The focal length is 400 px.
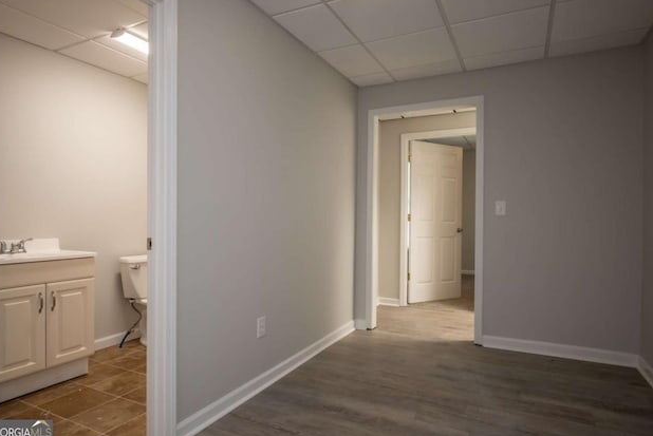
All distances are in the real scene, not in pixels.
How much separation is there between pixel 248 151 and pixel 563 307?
107 inches

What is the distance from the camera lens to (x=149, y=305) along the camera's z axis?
186 centimetres

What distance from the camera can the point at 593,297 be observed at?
3.13 metres

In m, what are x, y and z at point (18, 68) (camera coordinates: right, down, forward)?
(-2.13, -1.04, 2.78)

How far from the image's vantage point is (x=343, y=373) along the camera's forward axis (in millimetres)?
2809

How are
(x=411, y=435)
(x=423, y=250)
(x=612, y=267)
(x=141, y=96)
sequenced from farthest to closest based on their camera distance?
1. (x=423, y=250)
2. (x=141, y=96)
3. (x=612, y=267)
4. (x=411, y=435)

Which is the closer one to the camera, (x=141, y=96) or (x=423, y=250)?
(x=141, y=96)

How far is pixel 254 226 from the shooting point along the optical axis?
97.4 inches

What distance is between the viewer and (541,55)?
3.19m

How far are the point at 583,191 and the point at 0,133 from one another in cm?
421

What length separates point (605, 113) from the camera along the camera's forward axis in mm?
3085

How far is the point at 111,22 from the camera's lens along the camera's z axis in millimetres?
2521

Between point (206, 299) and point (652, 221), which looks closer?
point (206, 299)

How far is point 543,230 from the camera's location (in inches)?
129

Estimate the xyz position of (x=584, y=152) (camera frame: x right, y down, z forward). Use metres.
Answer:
(2.00, -0.51, 3.15)

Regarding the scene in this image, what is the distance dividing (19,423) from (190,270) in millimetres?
1244

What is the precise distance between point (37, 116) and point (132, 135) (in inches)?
30.6

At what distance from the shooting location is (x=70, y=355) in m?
2.65

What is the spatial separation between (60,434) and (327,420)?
4.36 feet

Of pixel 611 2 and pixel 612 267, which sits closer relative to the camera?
pixel 611 2

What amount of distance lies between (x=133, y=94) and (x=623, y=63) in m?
3.98

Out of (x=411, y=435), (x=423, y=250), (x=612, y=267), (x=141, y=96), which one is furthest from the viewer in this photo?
(x=423, y=250)

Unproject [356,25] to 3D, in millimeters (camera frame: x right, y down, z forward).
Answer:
(201, -1289, 2711)
